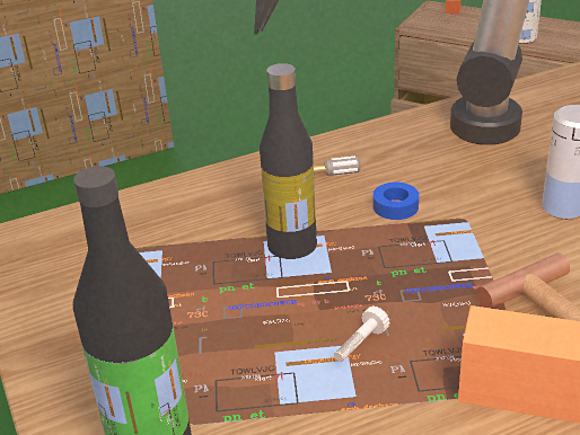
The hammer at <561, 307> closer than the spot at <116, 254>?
No
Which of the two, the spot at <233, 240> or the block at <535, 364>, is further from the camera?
The spot at <233, 240>
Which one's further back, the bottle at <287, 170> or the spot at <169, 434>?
The bottle at <287, 170>
